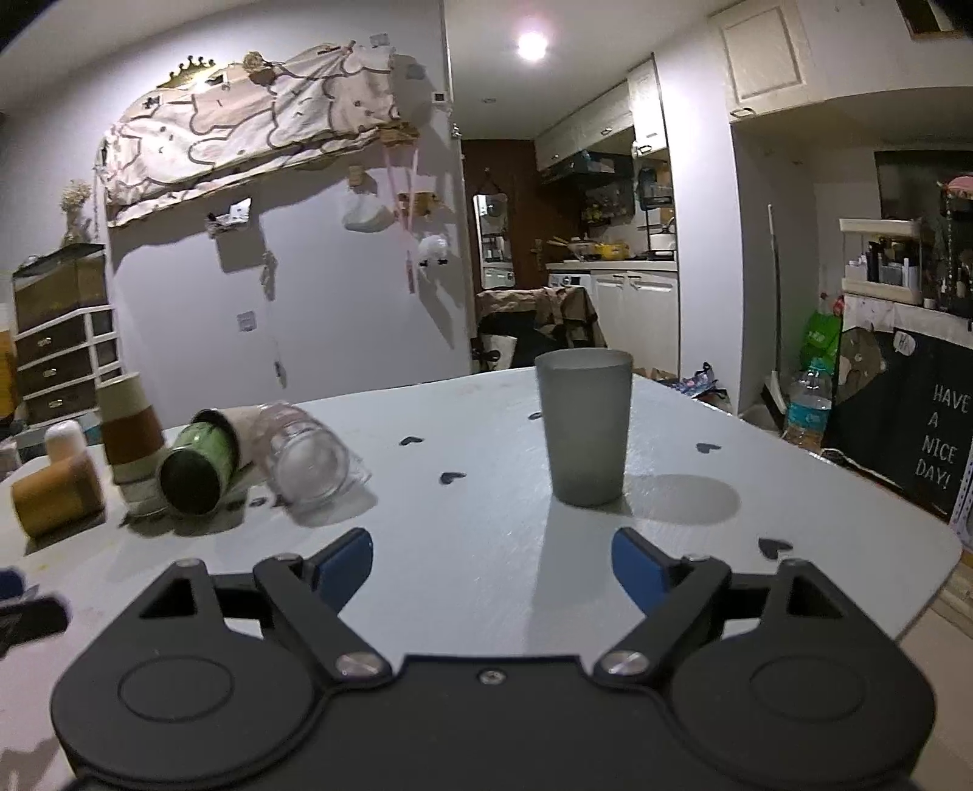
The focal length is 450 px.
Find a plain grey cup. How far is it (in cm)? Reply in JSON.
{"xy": [585, 386], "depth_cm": 31.7}
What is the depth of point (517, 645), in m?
0.222
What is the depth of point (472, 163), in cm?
319.7
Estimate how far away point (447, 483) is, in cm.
41.6
